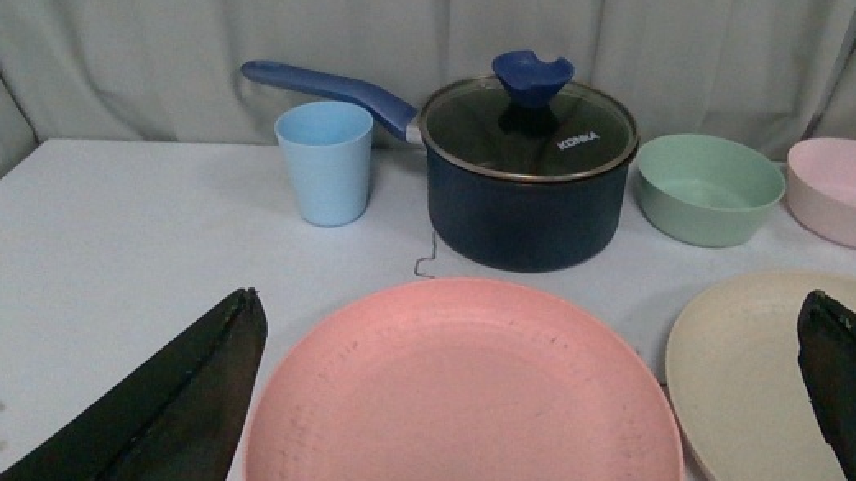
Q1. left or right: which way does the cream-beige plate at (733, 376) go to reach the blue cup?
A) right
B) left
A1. B) left

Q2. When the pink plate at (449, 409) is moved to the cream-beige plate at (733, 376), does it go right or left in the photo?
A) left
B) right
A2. B) right

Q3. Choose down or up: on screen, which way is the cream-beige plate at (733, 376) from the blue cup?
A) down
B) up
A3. A) down

